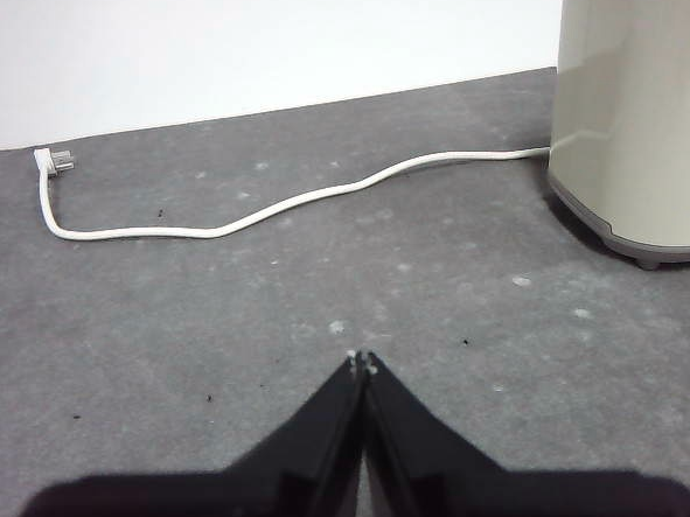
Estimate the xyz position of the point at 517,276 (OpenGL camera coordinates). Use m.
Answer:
(0.114, -0.012, -0.346)

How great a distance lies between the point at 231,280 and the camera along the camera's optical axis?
38.5cm

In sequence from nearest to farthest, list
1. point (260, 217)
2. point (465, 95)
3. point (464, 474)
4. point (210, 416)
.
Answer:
point (464, 474), point (210, 416), point (260, 217), point (465, 95)

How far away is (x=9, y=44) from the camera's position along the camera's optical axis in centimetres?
63.1

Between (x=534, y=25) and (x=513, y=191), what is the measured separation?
40.8 centimetres

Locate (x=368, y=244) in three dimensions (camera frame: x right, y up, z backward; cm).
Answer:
(1.8, 1.1, -40.2)

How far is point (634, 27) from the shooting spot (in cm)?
27.5

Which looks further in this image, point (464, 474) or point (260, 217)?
point (260, 217)

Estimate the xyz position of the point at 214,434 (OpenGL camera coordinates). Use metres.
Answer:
(-0.066, -0.089, -0.269)

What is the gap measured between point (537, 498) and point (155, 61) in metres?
0.714

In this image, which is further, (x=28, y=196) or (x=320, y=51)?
(x=320, y=51)

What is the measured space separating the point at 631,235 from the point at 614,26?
12.2 cm

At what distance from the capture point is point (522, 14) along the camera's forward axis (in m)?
0.720

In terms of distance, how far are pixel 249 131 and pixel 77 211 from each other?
0.228 meters

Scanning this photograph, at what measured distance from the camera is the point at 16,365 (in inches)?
13.17

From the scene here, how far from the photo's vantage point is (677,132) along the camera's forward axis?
280mm

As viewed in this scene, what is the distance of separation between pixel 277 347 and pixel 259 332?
20mm

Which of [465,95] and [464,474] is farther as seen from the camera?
[465,95]

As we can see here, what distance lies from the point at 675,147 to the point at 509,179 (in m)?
0.185

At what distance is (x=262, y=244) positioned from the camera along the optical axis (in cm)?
42.2

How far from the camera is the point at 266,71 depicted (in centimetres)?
69.5

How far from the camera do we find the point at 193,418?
0.280 m

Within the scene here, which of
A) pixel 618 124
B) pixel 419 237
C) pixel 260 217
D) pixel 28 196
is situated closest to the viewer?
pixel 618 124
